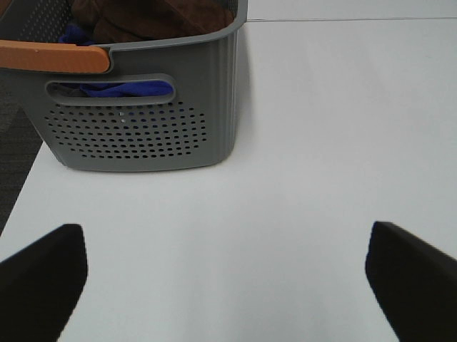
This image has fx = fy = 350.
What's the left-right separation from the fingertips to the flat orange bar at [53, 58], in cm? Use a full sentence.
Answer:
Taken left-right from the claw, the flat orange bar at [53, 58] is located 14.1 centimetres left.
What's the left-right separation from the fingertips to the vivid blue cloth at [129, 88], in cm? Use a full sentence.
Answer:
Taken left-right from the claw, the vivid blue cloth at [129, 88] is located 9.7 centimetres left.
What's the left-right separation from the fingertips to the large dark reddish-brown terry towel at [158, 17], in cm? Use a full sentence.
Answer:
Taken left-right from the claw, the large dark reddish-brown terry towel at [158, 17] is located 8.6 centimetres left.
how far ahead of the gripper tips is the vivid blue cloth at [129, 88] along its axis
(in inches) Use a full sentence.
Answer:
Measured along the approach axis, the fingertips are short of the vivid blue cloth at [129, 88] by 10.5 inches.
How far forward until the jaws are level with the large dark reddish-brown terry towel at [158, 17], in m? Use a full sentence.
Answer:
The forward offset of the large dark reddish-brown terry towel at [158, 17] from the gripper's fingertips along the tool axis is 0.408 metres.
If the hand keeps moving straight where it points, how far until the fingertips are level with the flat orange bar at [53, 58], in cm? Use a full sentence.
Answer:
The forward offset of the flat orange bar at [53, 58] from the gripper's fingertips along the tool axis is 20.6 centimetres.
